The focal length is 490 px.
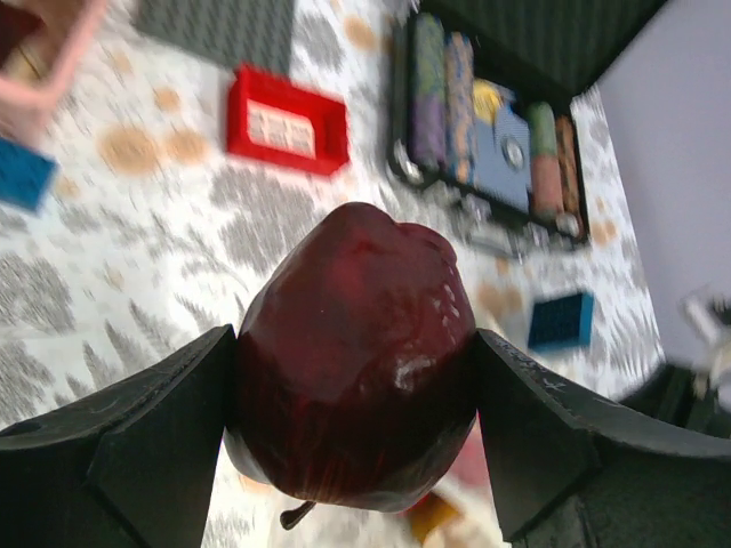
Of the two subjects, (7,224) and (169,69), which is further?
(169,69)

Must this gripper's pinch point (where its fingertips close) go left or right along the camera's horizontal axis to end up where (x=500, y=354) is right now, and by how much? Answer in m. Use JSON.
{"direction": "right", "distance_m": 0.037}

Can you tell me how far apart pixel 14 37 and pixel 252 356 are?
0.254 metres

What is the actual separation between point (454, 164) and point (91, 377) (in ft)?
1.180

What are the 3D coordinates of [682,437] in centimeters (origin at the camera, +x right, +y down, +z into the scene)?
(4.5, 2.3, 6.9)

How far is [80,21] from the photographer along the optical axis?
261 millimetres

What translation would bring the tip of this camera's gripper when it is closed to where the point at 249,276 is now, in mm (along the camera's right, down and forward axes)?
(-84, -18, 223)

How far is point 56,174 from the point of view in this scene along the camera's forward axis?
312mm

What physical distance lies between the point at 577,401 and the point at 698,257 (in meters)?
0.785

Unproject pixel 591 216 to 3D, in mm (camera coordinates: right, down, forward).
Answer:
(321, -82, 700)

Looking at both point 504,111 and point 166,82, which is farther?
point 504,111

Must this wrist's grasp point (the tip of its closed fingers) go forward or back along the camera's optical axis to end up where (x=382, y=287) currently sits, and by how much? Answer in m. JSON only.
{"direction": "back", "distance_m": 0.027}

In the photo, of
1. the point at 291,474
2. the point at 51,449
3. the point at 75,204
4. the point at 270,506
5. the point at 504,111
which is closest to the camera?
the point at 51,449

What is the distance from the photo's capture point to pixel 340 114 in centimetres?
42.9

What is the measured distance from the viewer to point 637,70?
0.815 metres

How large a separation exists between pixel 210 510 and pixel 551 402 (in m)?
0.292

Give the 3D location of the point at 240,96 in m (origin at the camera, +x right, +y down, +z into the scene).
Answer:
(-0.096, -0.136, 0.375)

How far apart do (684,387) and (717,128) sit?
0.556 m

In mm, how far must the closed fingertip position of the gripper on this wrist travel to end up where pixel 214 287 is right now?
230

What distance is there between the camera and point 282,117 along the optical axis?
0.425 metres

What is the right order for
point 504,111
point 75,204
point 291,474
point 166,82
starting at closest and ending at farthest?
point 291,474 → point 75,204 → point 166,82 → point 504,111

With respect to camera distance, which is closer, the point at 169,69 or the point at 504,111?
the point at 169,69

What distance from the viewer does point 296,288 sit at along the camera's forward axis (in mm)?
124

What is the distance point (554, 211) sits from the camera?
572 mm

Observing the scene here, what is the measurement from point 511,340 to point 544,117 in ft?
0.935

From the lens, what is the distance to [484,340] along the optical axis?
131 mm

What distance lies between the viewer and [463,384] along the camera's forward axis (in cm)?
12.6
